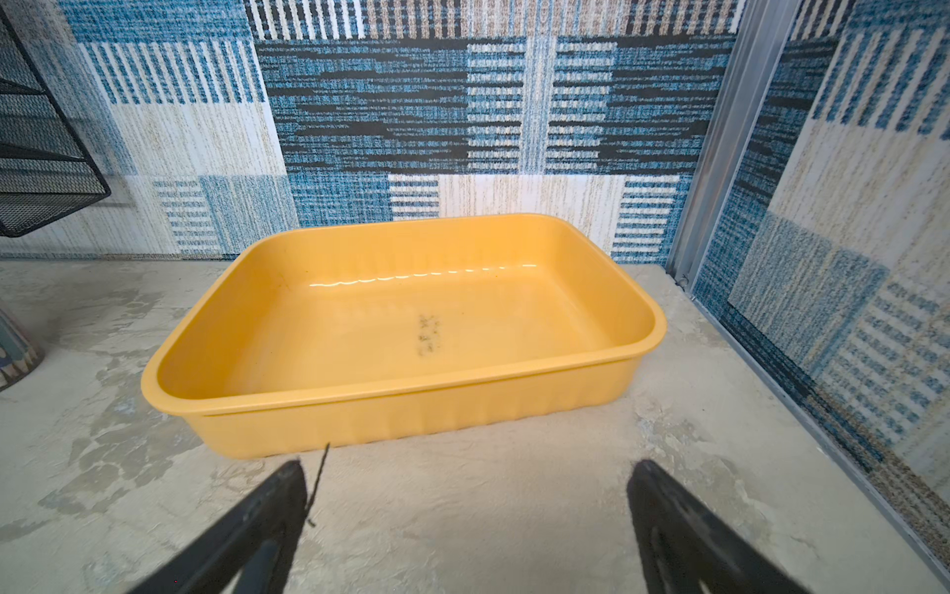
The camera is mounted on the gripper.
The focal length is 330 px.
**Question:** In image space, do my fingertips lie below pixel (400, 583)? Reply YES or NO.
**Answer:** NO

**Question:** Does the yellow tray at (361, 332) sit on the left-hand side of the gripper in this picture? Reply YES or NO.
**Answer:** YES

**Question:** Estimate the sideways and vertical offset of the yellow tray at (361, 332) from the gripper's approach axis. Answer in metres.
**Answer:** left 0.114 m, down 0.100 m

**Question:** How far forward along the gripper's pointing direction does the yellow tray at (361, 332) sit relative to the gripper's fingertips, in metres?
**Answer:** 0.230 m

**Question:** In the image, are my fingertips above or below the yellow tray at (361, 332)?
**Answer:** below

